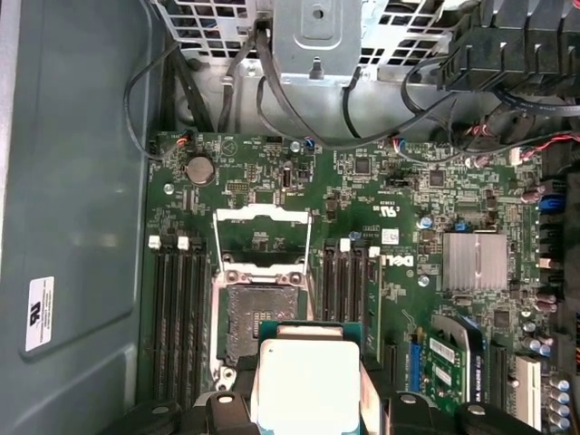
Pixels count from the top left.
In this photo, does the cpu at pixel 307,381 lie less than 30 cm from the point the shot was taken from?
yes
In this photo, does the silver heat sink at pixel 473,260 lie less than 60 cm from the point the shot was taken from?
yes
In this photo, does the point at 435,326 lie less than 10 cm from the point the shot was taken from?
no
In this photo, does the point at 492,204 lie less than 60 cm from the point the shot was taken from?
yes
In this photo, does the point at 469,54 lie less than 10 cm from the point the shot was taken from?
no
In this photo, does the point at 22,37 lie less than 30 cm from the point the shot was taken from?
yes
